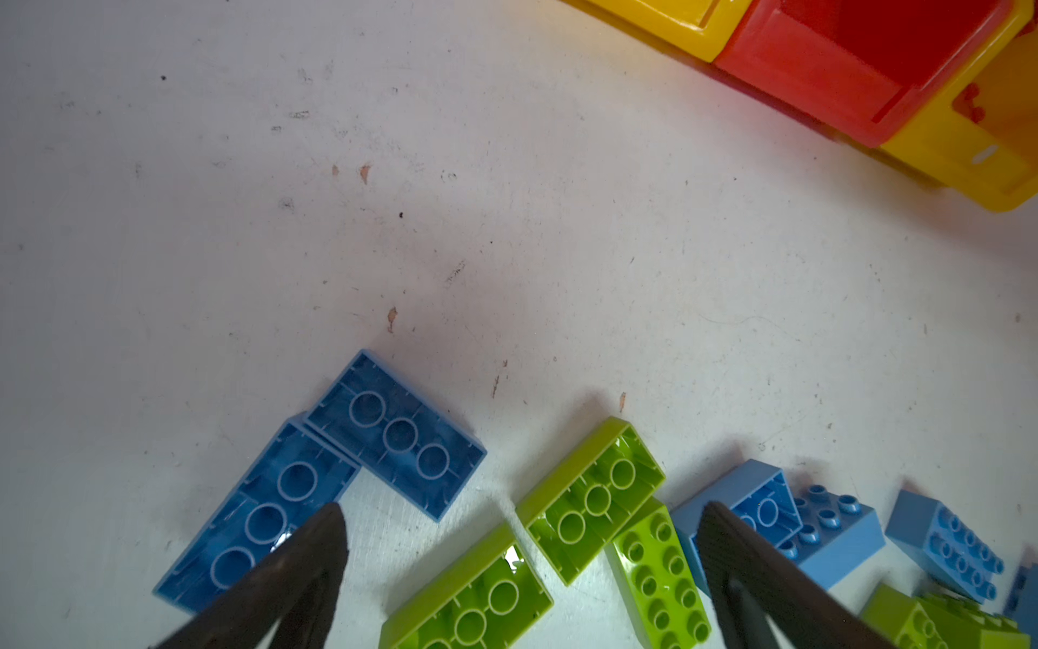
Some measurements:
<question>Which is nearer the left edge of the frame, the blue brick near (373, 417) or the blue lego near (927, 530)?
[A] the blue lego
[B] the blue brick</question>
<answer>[B]</answer>
<question>In a depth map where nearer surfaces are rendered brighter, which of the blue lego near (927, 530) or the blue brick near (373, 417) would appear darker?
[A] the blue lego
[B] the blue brick</question>
<answer>[A]</answer>
<question>Suppose someone stood far beyond both objects, looking straight back toward the camera. Which would be nearer to them, the blue brick near (373, 417) or the blue lego near (927, 530)?
[A] the blue brick
[B] the blue lego</question>
<answer>[B]</answer>
<question>When handing tools across in bottom-to-top image order, which of the blue brick near (373, 417) or the blue lego near (927, 530) passes over last?
[A] the blue brick
[B] the blue lego</question>
<answer>[A]</answer>
<question>If a zoomed-in crop is centered on the blue lego near (927, 530) and I want it on the green lego near (589, 496) instead, which way do I slide the crop, left or right?
[A] left
[B] right</question>
<answer>[A]</answer>
